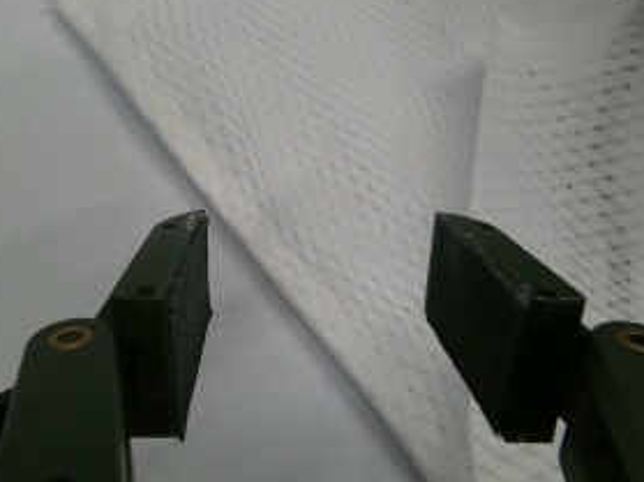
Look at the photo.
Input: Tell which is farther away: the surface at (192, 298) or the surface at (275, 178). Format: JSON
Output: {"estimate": "surface at (275, 178)"}
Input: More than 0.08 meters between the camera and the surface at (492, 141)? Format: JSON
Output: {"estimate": true}
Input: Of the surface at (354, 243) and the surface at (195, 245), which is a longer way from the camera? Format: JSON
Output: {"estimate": "surface at (354, 243)"}
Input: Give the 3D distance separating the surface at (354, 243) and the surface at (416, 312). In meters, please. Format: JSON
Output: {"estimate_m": 0.029}
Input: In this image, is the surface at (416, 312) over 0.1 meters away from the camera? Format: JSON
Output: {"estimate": true}
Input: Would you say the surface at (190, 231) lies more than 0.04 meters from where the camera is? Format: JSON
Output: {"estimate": true}
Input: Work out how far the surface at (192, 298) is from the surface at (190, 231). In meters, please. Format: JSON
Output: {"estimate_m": 0.014}
